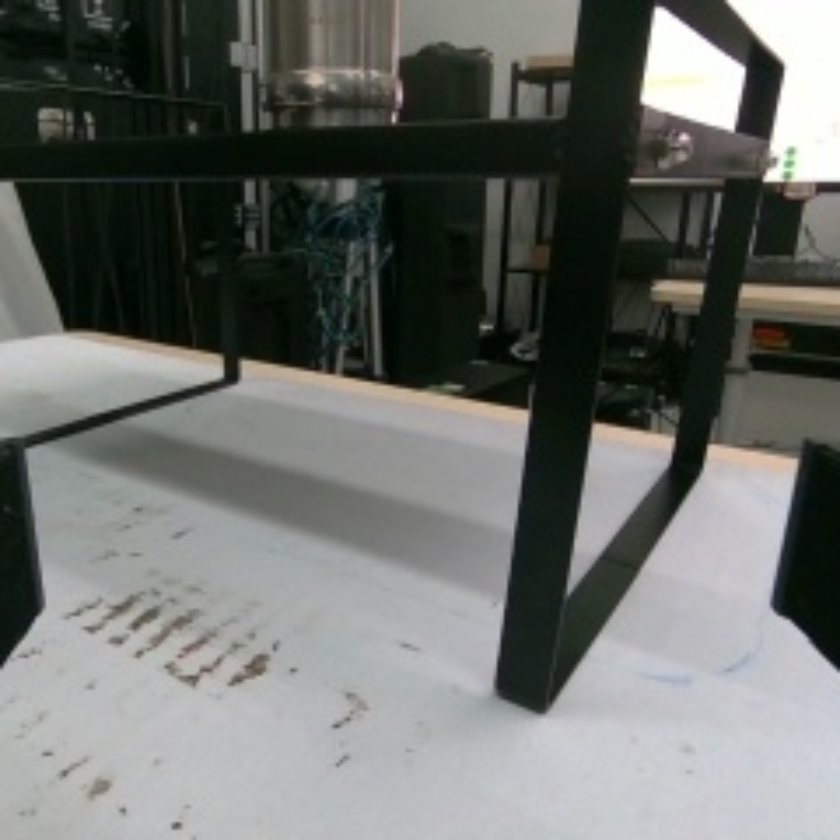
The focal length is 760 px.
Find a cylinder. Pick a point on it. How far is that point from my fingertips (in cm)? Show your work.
Where the fingertips would meet: pixel (395, 462), depth ≈ 11.2 cm
Cylinder: pixel (327, 36), depth ≈ 20.8 cm
Ahead = object depth − fingertip depth = 20.8 − 11.2 = 9.6 cm
Right of the fingertips ≈ -1.1 cm
Down from the fingertips ≈ -11.1 cm
Distance = √(ahead² + right² + down²) = √(9.6² + (-1.1)² + (-11.1)²) = 14.7 cm
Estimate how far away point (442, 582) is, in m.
0.268
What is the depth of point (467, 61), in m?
2.302
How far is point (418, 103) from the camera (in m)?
2.367
